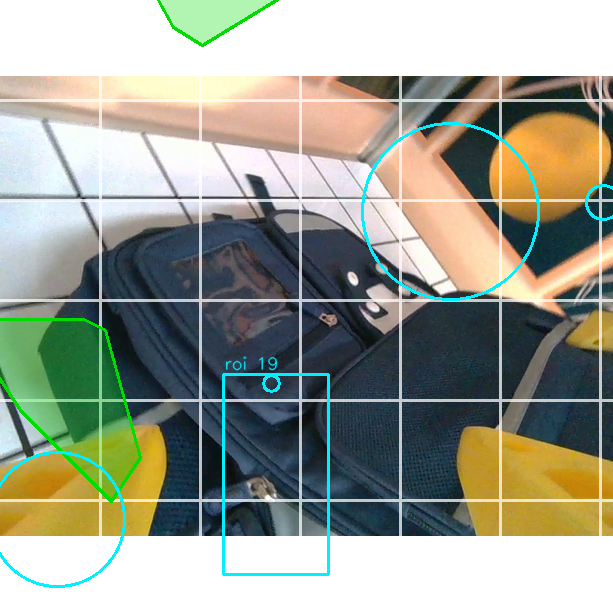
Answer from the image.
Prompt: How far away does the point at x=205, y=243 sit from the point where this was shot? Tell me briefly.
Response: Around 30.0 centimeters.

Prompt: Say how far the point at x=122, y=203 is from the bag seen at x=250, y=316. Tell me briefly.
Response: Looks like 19.6 centimeters.

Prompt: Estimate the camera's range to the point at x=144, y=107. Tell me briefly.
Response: 45.5 centimeters.

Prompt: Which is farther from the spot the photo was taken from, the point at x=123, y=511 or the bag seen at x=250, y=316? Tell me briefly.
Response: The bag seen at x=250, y=316 is deeper.

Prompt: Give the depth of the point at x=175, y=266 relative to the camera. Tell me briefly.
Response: It's about 27.1 centimeters away.

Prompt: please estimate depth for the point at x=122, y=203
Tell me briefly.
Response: Its depth is about 36.8 centimeters.

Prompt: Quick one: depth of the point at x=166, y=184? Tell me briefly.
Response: Somewhere near 41.7 centimeters.

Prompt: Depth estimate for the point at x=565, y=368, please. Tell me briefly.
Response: Roughly 23.2 centimeters.

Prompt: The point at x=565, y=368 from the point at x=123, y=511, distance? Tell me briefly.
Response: roughly 25.3 centimeters

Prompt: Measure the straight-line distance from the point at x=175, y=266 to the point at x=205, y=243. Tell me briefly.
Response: ~3.8 centimeters

